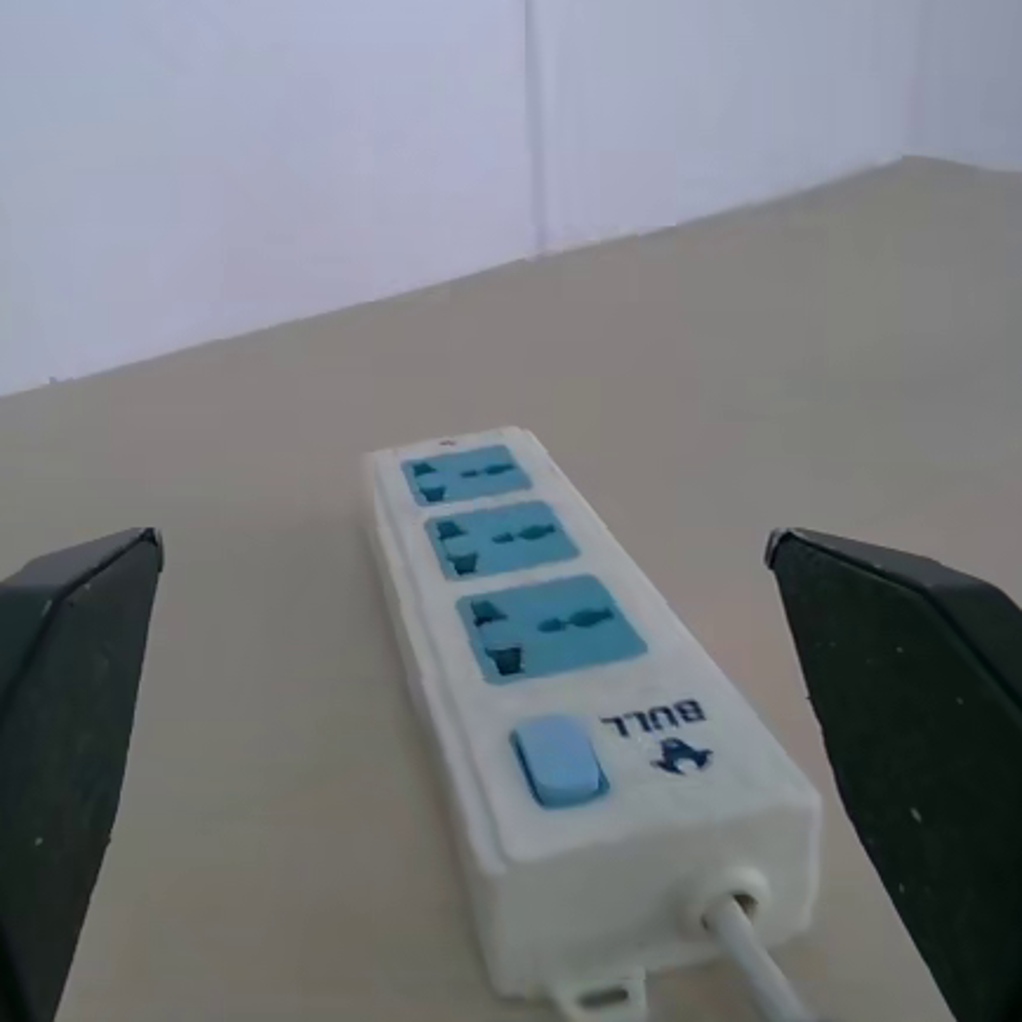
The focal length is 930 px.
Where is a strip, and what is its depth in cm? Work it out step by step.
Pixel: (563, 677)
Edges: (441, 758), (728, 682)
Span in pixels = √((728 - 441)² + (758 - 682)²) = 297 px
Actual span ≈ 5.6 cm
Distance from the camera = focal length × actual span / span in pixels = 930 × 5.6 / 297 = 17.5 cm
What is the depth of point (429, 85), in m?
0.56
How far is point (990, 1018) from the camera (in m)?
0.07
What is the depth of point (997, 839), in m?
0.07
